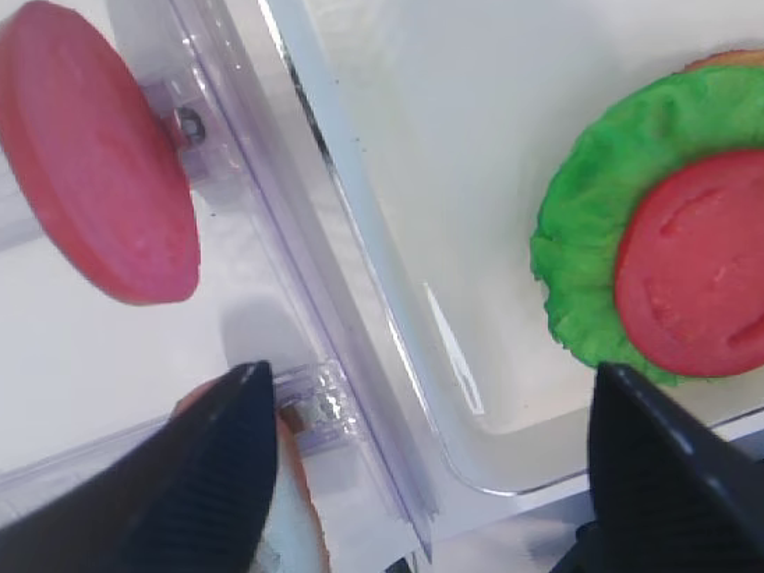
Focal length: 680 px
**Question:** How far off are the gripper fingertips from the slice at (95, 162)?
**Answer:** 3.6in

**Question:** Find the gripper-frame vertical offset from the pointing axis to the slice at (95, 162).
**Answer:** 1.2in up

